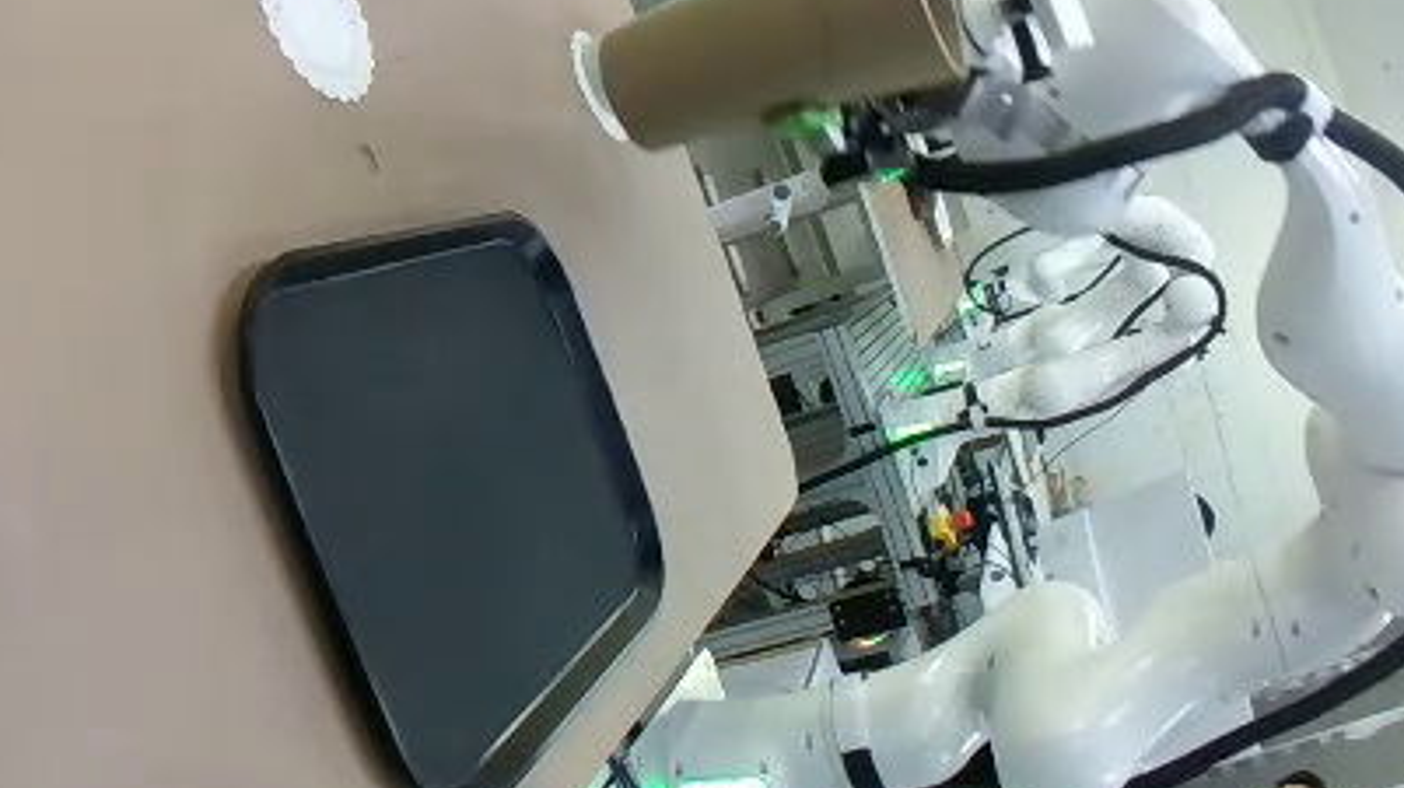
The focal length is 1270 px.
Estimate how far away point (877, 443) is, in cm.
241.6
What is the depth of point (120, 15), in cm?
48.7
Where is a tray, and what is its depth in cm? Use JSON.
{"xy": [453, 506], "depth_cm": 62.5}
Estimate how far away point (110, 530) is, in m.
0.412
